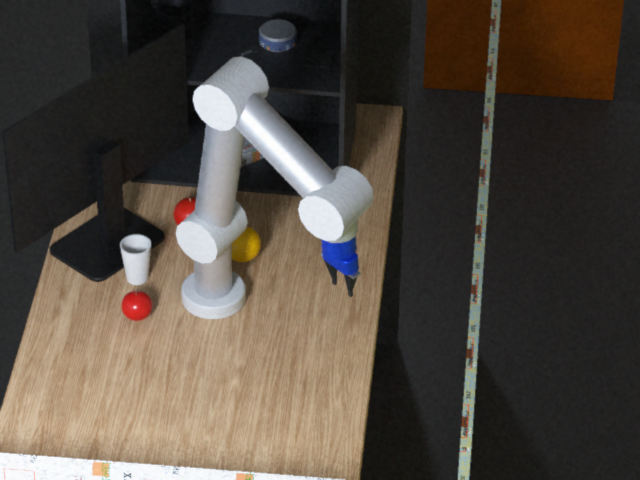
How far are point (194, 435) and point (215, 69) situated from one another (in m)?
0.896

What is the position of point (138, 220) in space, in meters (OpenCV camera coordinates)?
(-0.407, -0.044, 5.070)

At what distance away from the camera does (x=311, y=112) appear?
5.338m

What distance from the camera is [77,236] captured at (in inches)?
197.84

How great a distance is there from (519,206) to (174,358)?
1.878 m

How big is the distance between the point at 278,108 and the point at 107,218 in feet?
2.017

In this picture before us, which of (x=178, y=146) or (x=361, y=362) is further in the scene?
(x=178, y=146)

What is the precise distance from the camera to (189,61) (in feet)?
16.538

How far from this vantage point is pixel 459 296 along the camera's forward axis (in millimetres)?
6073

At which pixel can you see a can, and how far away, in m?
(277, 35), 5.060 m

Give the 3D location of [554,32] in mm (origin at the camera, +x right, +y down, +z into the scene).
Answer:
(686, -607, 6618)

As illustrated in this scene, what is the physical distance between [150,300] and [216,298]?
14.1 cm

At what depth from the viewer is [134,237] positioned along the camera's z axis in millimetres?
4899

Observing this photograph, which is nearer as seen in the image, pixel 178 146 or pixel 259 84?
pixel 259 84

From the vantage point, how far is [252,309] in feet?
15.942

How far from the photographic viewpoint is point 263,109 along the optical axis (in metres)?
4.459

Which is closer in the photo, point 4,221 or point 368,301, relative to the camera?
point 368,301

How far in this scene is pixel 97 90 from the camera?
4.742 meters
